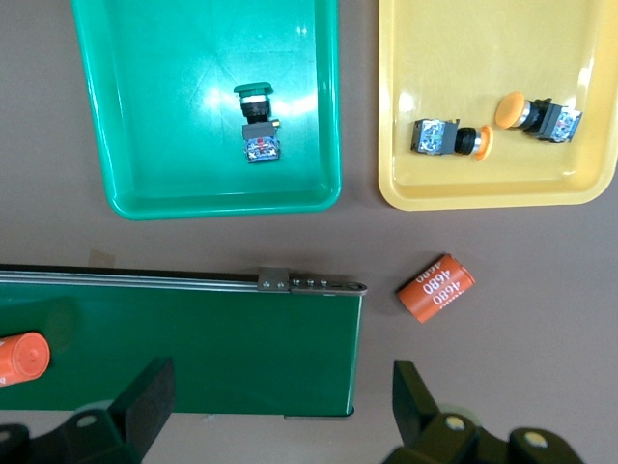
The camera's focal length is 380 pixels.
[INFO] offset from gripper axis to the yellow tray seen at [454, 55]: Right 16.6 cm / up 22.2 cm.
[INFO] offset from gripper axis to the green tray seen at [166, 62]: Left 13.8 cm / up 21.1 cm.
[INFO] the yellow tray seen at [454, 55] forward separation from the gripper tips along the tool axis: 26.0 cm.
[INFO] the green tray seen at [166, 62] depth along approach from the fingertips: 25.1 cm.
